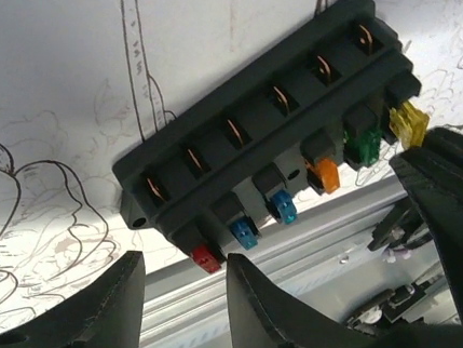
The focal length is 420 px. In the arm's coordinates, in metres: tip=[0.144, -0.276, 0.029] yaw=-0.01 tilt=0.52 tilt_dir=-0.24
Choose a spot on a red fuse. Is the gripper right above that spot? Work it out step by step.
Red fuse: at (206, 258)
Spot straight below the gripper: (149, 221)
Offset right in the image ≈ 0.007 m
Offset up in the image ≈ 0.014 m (as if seen from straight overhead; perspective puts the point's pixel below the landing spot)
Image right, in the arm's axes = (cos(yaw), sin(yaw)) = (cos(-0.01), sin(-0.01)) = (1.000, -0.010)
Image up, in the arm's axes = (-sin(yaw), cos(yaw)) = (0.010, 1.000)
Move = offset right × image right + offset up × image up = 0.007 × (1.000, -0.010) + 0.014 × (0.010, 1.000) = (0.007, 0.014) m
Goal = tip + move = (0.144, -0.276) + (0.007, 0.014) = (0.151, -0.262) m
Distance to move = √(0.007² + 0.014²) = 0.016 m
Lined up (within 0.02 m)? 0.016 < 0.02, so yes
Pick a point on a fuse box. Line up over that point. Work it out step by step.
Fuse box: at (275, 121)
Spot straight below the gripper: (149, 221)
Offset right in the image ≈ 0.040 m
Offset up in the image ≈ 0.043 m
Image right, in the arm's axes = (cos(yaw), sin(yaw)) = (cos(-0.01), sin(-0.01)) = (1.000, -0.010)
Image up, in the arm's axes = (-sin(yaw), cos(yaw)) = (0.010, 1.000)
Move = offset right × image right + offset up × image up = 0.040 × (1.000, -0.010) + 0.043 × (0.010, 1.000) = (0.040, 0.043) m
Goal = tip + move = (0.144, -0.276) + (0.040, 0.043) = (0.184, -0.233) m
Distance to move = √(0.040² + 0.043²) = 0.059 m
Already lined up (within 0.02 m)? 0.059 ≥ 0.02, so no
